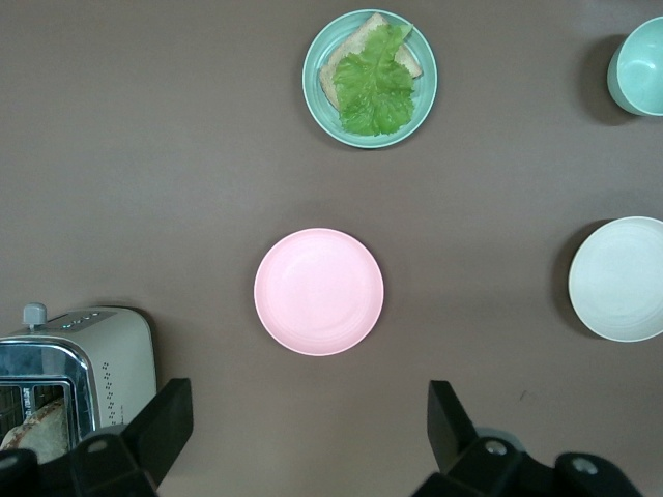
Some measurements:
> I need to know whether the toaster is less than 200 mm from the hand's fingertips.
no
